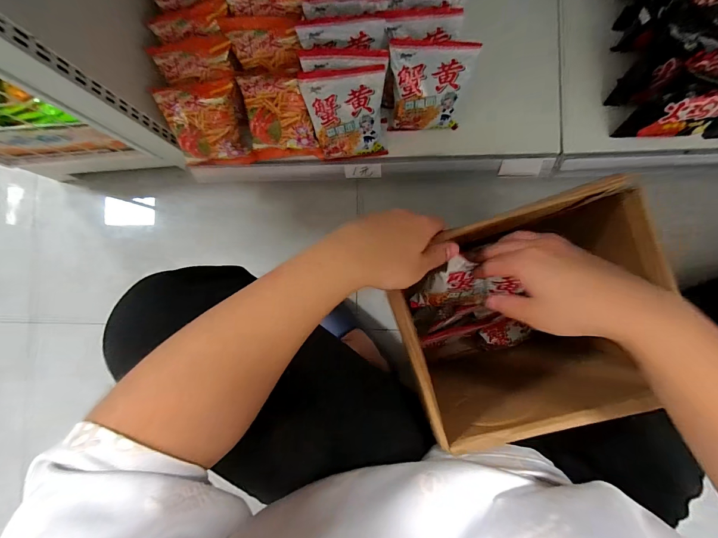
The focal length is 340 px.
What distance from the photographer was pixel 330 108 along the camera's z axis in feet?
1.783

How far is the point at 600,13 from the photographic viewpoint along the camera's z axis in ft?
1.900

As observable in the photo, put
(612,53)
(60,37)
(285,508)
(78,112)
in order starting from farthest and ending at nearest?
(612,53), (78,112), (60,37), (285,508)

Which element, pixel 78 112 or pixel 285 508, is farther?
pixel 78 112

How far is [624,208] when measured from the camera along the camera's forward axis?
0.362 m

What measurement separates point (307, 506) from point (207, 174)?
0.589 meters

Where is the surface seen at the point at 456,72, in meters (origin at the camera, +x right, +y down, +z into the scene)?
(0.150, -0.302, 0.520)

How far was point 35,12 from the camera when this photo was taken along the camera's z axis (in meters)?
0.427

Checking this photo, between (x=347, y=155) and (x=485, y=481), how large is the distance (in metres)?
0.523

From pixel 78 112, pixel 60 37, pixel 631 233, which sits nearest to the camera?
pixel 631 233

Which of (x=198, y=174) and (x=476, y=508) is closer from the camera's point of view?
(x=476, y=508)

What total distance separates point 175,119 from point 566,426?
698 millimetres

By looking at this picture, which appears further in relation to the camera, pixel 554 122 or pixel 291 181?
pixel 291 181

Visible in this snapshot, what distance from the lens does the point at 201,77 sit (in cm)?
54.6

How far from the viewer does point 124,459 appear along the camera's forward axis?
224 mm

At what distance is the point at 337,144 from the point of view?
592mm

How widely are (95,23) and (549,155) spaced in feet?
2.509

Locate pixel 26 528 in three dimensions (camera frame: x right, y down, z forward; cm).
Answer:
(-19.8, 15.4, 20.1)

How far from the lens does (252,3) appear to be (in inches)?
20.56

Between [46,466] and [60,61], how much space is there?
1.538ft

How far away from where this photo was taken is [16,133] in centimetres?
58.1

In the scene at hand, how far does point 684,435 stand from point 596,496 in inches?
3.87

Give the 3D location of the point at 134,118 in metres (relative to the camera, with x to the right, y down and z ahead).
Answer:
(-0.365, -0.245, 0.549)
